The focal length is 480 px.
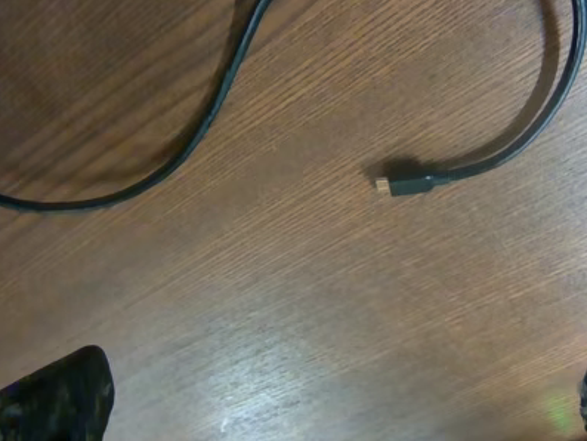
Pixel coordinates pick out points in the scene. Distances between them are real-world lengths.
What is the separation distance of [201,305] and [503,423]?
202 millimetres

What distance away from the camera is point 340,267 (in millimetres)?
262

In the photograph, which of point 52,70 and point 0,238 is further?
point 0,238

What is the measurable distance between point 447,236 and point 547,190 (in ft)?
0.18

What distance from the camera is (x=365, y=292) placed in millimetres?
266

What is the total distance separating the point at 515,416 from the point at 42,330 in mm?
304

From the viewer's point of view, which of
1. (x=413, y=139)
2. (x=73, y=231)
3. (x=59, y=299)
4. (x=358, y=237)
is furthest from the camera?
(x=59, y=299)

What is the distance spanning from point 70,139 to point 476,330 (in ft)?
0.79

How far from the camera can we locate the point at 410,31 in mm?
202

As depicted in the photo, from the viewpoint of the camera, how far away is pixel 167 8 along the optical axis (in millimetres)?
218

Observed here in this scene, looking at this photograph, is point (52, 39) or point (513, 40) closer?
point (513, 40)

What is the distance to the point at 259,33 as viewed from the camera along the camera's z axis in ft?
0.70

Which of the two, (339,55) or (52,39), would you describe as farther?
(52,39)

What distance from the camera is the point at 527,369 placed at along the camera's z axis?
27.1 cm

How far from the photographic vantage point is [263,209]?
255 millimetres

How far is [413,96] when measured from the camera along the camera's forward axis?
0.21 metres

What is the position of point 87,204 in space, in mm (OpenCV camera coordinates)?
(-110, -9, 271)

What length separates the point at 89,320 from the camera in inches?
12.31

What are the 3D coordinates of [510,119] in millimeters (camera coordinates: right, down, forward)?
(100, -47, 209)

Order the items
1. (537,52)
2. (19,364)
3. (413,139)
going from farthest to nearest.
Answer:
(19,364) → (413,139) → (537,52)

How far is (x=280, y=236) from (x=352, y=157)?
6.0 centimetres

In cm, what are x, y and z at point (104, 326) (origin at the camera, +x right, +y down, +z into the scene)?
(-11.6, 6.5, 31.3)

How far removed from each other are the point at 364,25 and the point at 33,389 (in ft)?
0.60
